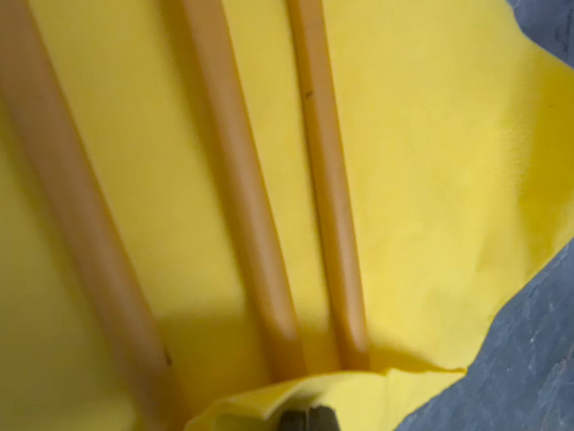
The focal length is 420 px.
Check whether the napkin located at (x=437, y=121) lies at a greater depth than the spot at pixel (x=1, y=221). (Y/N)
Y.
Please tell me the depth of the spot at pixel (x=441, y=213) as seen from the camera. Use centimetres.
12.1 centimetres.
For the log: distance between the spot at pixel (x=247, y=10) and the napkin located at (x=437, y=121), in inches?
2.4 inches.
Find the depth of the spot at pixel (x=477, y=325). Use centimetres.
14.8 centimetres.
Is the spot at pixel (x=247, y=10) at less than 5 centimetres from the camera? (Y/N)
N.
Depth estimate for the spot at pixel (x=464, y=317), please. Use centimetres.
14.1 centimetres.
